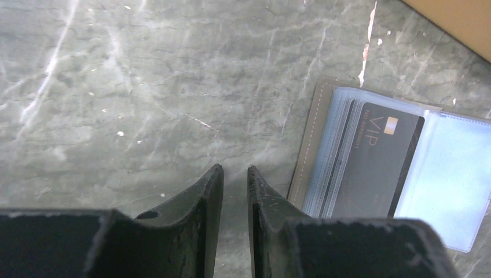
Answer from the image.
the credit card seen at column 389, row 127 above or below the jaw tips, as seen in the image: above
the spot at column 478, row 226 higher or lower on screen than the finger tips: lower
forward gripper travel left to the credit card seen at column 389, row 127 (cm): 3
